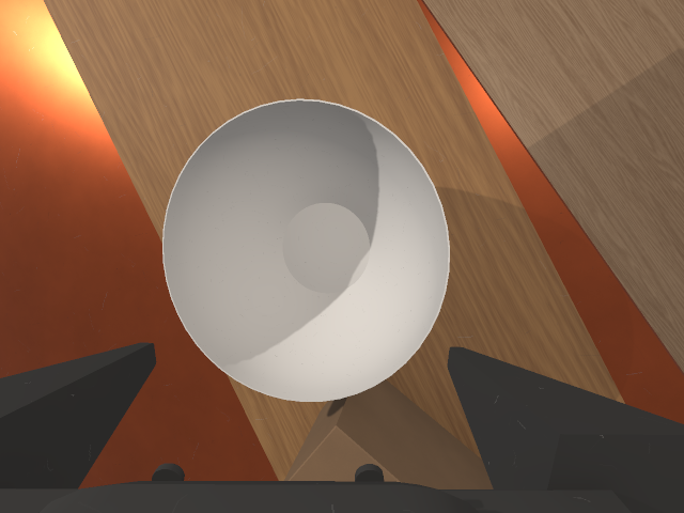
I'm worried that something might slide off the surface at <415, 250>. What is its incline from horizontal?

49°

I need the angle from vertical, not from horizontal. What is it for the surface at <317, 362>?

33°

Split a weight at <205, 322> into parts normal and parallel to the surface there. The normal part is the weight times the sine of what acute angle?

15°

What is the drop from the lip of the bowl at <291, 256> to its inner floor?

0.08 m

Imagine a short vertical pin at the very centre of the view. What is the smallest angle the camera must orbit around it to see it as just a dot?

14°

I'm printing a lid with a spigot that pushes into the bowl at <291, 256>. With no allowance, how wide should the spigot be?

0.21 m

